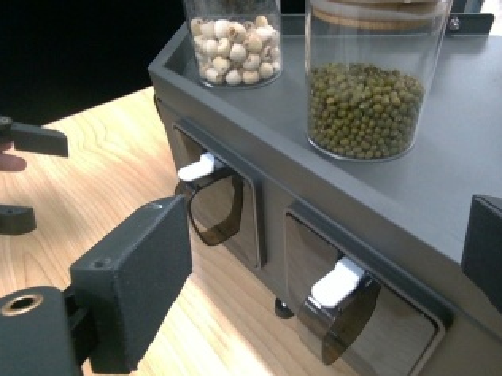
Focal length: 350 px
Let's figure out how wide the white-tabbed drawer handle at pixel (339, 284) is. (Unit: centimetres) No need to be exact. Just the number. 1
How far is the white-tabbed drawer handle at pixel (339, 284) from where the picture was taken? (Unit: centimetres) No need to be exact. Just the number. 14
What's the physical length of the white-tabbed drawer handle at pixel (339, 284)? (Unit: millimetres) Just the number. 24
